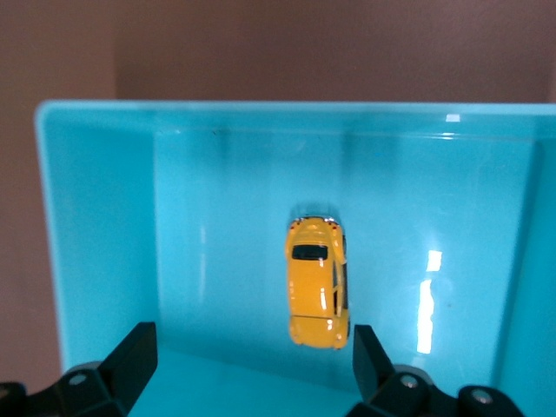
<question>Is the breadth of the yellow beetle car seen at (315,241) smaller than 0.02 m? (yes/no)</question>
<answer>no</answer>
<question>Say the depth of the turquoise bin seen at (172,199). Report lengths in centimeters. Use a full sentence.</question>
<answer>The depth of the turquoise bin seen at (172,199) is 30.4 cm.</answer>
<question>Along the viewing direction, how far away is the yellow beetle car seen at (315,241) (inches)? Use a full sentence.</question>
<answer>Along the camera's viewing axis, the yellow beetle car seen at (315,241) is 9.6 in out.</answer>
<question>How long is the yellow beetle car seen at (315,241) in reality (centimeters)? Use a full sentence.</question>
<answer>The maximum extent of the yellow beetle car seen at (315,241) is roughly 10.3 cm.</answer>
